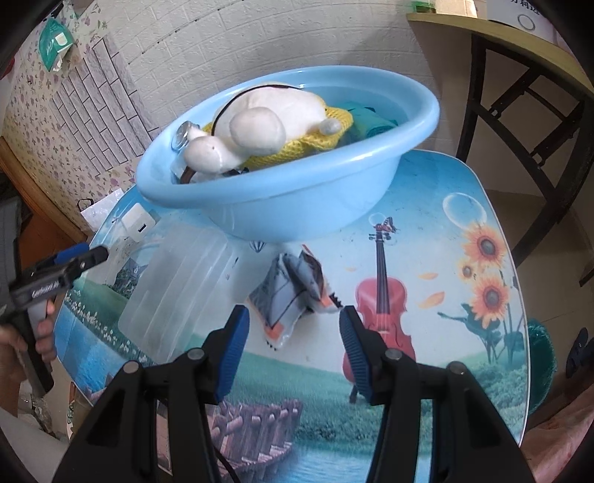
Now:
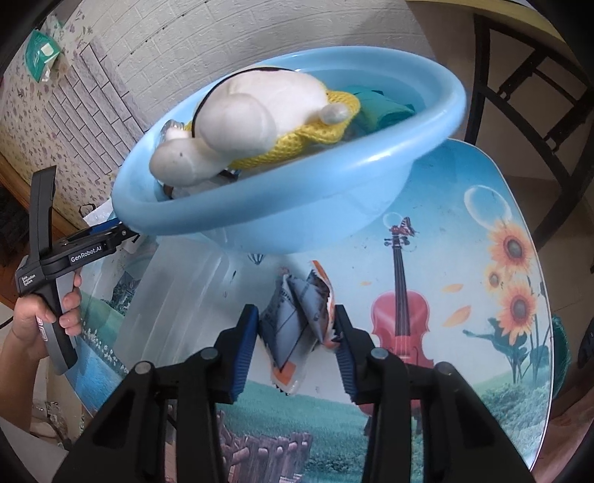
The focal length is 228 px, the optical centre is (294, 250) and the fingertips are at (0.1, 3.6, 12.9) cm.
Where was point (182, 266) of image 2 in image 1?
[189, 251]
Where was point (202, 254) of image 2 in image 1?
[208, 241]
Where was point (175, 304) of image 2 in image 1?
[183, 281]
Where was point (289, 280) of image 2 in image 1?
[285, 257]
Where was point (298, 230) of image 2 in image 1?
[295, 217]
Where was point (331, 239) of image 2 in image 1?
[323, 230]
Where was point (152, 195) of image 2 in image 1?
[169, 181]
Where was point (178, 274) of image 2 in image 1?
[186, 258]
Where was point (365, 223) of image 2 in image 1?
[351, 219]
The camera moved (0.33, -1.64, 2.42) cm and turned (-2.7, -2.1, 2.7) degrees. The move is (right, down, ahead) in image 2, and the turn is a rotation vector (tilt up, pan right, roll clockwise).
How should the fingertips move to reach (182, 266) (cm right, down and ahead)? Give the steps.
Same point in image 1: (189, 251)
Lens distortion: too large to triangulate
Depth by eye ≈ 14.3 cm
Right of the camera ≈ -7.7 cm
Down from the camera ≈ 1.1 cm
From the fingertips = (right, down, depth) - fingertips = (-7.7, 1.1, 14.3) - (0.1, 3.6, 12.9) = (-7.8, -2.5, 1.4) cm
If I closed now, would that point be between the fingertips? no
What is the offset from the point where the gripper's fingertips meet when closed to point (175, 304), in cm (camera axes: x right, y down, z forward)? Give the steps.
Same point in image 1: (183, 281)
Lens distortion: too large to triangulate
Depth by eye ≈ 12.7 cm
Right of the camera ≈ -7.5 cm
Down from the camera ≈ 3.4 cm
From the fingertips = (right, down, depth) - fingertips = (-7.5, 3.4, 12.7) - (0.1, 3.6, 12.9) = (-7.6, -0.2, -0.2) cm
If I closed now, would that point be between the fingertips? no
